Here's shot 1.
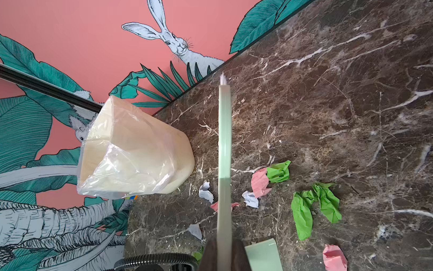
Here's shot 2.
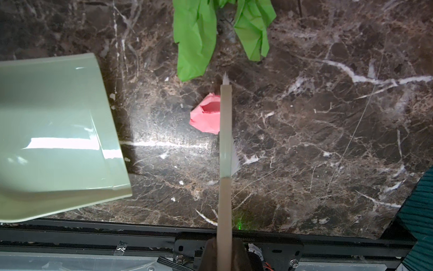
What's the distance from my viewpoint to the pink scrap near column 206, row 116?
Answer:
18.5 centimetres.
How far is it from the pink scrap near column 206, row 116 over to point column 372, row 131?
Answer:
20.3 centimetres.
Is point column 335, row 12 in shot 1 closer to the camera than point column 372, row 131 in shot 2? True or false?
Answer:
False.
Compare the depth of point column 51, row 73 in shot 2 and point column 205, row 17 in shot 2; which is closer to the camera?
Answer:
Point column 205, row 17 in shot 2.
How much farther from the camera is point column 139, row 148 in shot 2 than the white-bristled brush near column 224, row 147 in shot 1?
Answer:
10.2 centimetres.
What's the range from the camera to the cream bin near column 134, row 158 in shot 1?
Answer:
43.3 centimetres.
